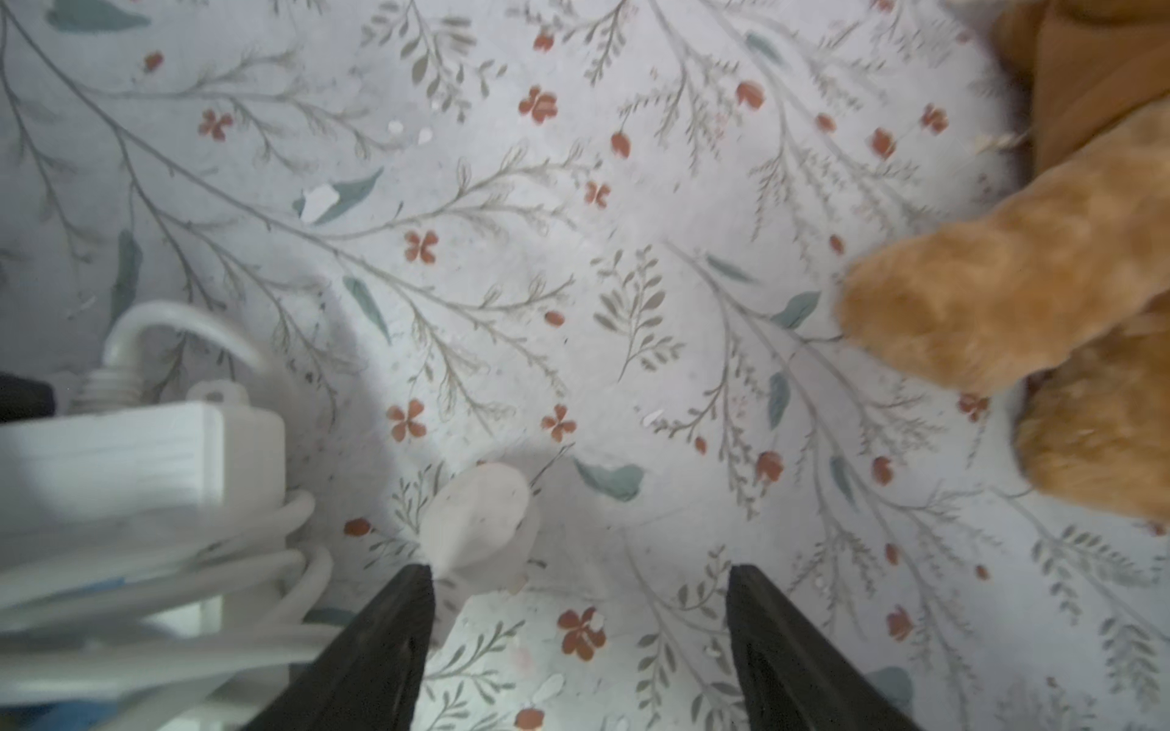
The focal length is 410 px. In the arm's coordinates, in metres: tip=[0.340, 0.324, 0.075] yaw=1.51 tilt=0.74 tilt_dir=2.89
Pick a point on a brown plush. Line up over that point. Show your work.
Brown plush: pixel (1025, 290)
Where the gripper would land: (556, 547)
Error right in the picture ≈ 0.154 m
Error up in the picture ≈ 0.084 m
Picture right, in the arm's axes = (cos(yaw), sin(yaw)) = (cos(1.51), sin(1.51)) = (0.061, 0.998)
Picture up, in the arm's axes = (-sin(yaw), cos(yaw)) = (-0.998, 0.061)
Move = error right × picture right + error up × picture up = 0.154 × (0.061, 0.998) + 0.084 × (-0.998, 0.061) = (-0.074, 0.159) m
New position = tip + move = (0.340, 0.324) + (-0.074, 0.159) = (0.266, 0.483) m
Length of the move = √((-0.074)² + 0.159²) = 0.175 m
Already lined up (within 0.02 m)? 0.175 ≥ 0.02, so no
